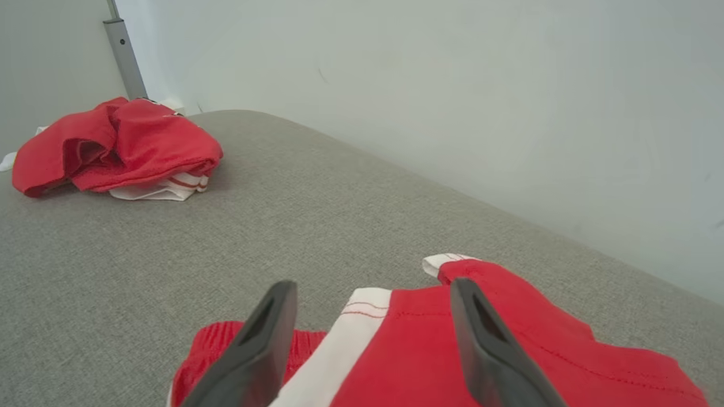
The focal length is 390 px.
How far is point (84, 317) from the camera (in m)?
0.220
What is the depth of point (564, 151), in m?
0.427
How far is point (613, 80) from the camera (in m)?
0.369
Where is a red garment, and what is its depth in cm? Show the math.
Location: (118, 145)
Opposite edges: (16, 157), (206, 132)
Size in the image = √((206 - 16)² + (157 - 132)²) = 192 px
Physical size ≈ 15.6 cm
Distance = focal length · physical size / size in the image = 390 · 15.6 / 192 = 31.7 cm
